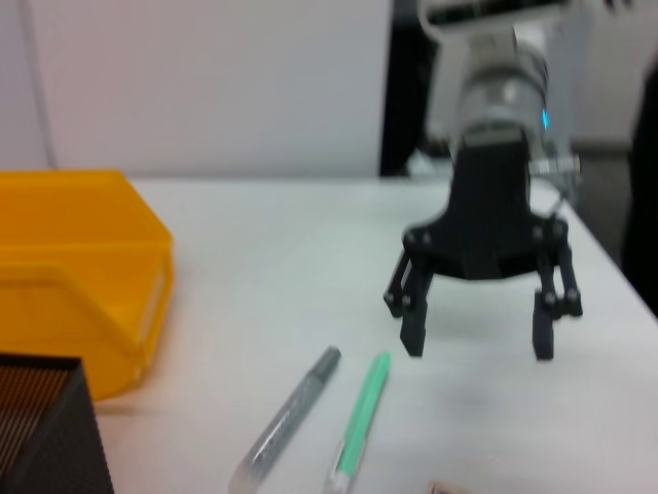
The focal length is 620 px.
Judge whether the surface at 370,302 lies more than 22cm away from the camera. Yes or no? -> yes
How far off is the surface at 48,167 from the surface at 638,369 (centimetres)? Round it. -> 66cm
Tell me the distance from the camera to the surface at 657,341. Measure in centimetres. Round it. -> 48cm
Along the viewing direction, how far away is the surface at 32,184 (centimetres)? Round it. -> 47cm
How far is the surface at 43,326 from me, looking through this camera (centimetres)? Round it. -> 38cm
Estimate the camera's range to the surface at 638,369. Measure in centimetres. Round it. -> 45cm
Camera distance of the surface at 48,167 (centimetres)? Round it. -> 76cm
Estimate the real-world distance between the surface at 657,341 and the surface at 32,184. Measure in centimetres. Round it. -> 48cm
